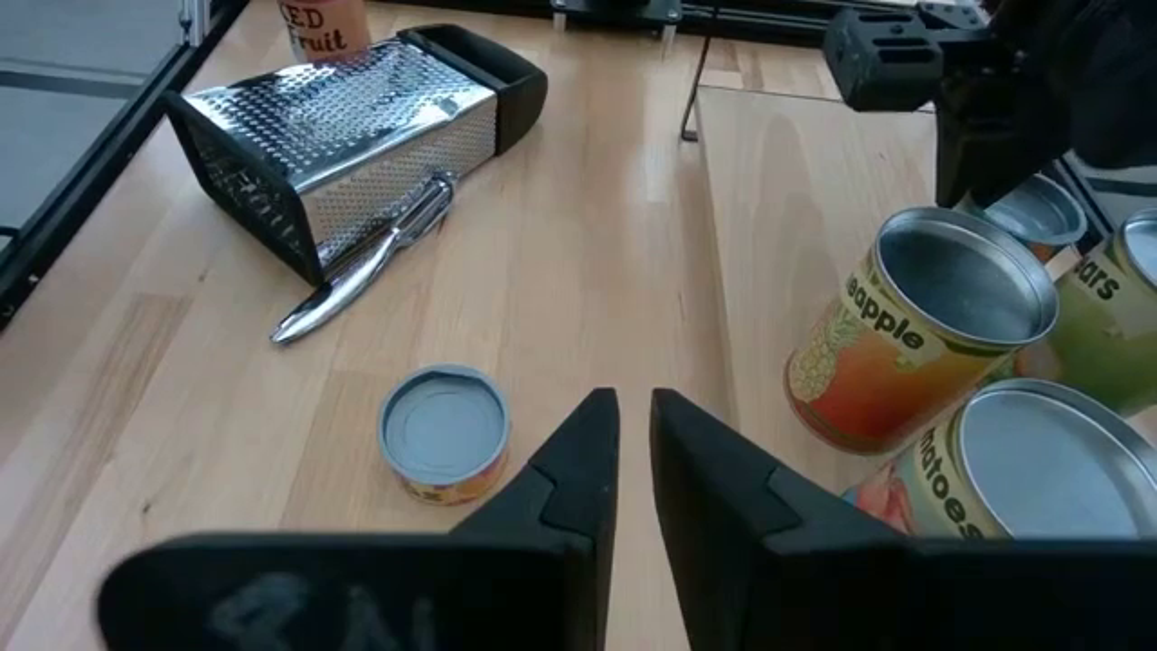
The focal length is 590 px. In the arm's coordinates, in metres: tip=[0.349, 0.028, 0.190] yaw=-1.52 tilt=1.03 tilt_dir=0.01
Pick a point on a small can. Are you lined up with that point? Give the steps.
Small can: pixel (443, 425)
Going straight down, the gripper lands at: (567, 639)
Gap right in the picture ≈ -0.065 m
Gap up in the picture ≈ 0.089 m
Picture right, in the arm's axes = (cos(yaw), sin(yaw)) = (cos(-1.52), sin(-1.52)) = (0.051, -0.999)
Picture up, in the arm's axes = (-sin(yaw), cos(yaw)) = (0.999, 0.051)
Move = gap right * picture right + gap up * picture up = -0.065 * (0.051, -0.999) + 0.089 * (0.999, 0.051) = (0.086, 0.069) m
Target = tip + move = (0.349, 0.028) + (0.086, 0.069) = (0.435, 0.097) m
Distance to move = sqrt(0.086^2 + 0.069^2) = 0.110 m
Lined up (within 0.02 m)? 0.110 >= 0.02, so no
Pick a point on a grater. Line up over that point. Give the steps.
Grater: pixel (319, 143)
Going straight down, the gripper lands at: (567, 639)
Gap right in the picture ≈ -0.154 m
Gap up in the picture ≈ 0.242 m
Picture right, in the arm's axes = (cos(yaw), sin(yaw)) = (cos(-1.52), sin(-1.52)) = (0.051, -0.999)
Picture up, in the arm's axes = (-sin(yaw), cos(yaw)) = (0.999, 0.051)
Move = gap right * picture right + gap up * picture up = -0.154 * (0.051, -0.999) + 0.242 * (0.999, 0.051) = (0.234, 0.166) m
Target = tip + move = (0.349, 0.028) + (0.234, 0.166) = (0.583, 0.194) m
Distance to move = sqrt(0.234^2 + 0.166^2) = 0.287 m
Lined up before the move (within 0.02 m)? 0.287 >= 0.02, so no
